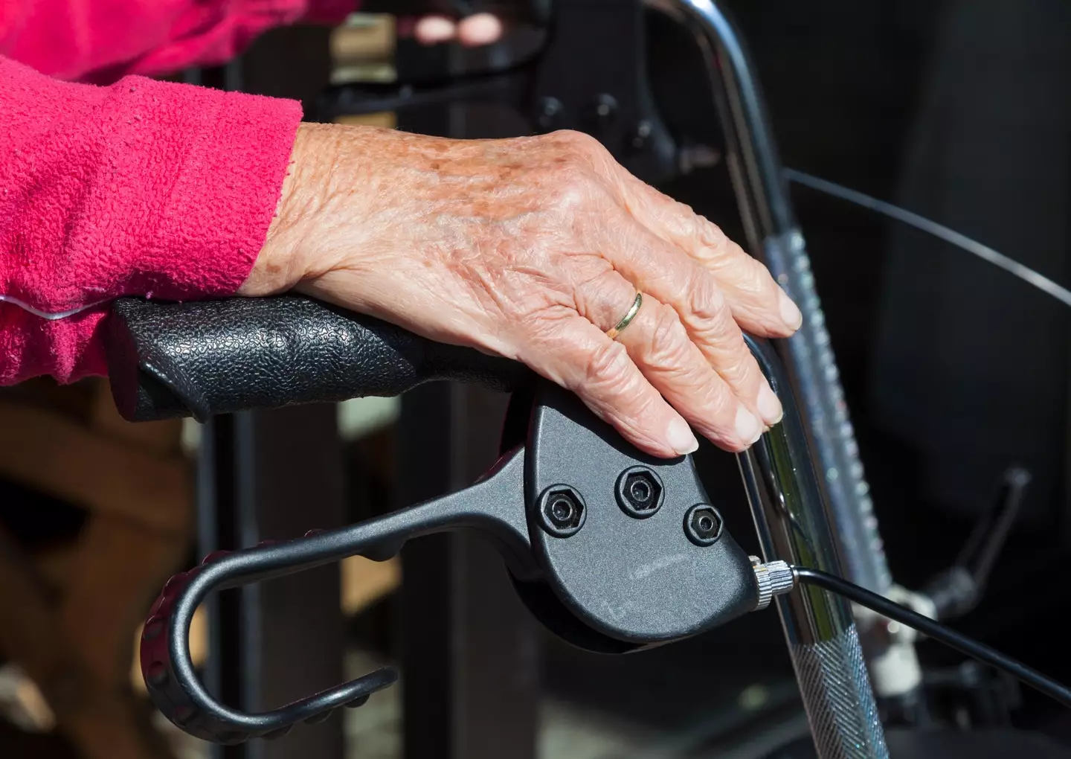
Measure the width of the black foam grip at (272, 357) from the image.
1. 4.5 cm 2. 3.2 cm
2. 3.2 cm
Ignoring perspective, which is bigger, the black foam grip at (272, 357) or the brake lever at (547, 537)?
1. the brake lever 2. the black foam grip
1. the brake lever
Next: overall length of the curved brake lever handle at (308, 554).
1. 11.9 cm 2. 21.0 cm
1. 11.9 cm
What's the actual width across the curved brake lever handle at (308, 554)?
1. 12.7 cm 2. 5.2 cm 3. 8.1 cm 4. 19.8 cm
2. 5.2 cm
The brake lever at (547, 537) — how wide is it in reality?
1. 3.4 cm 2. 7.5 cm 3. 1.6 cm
2. 7.5 cm
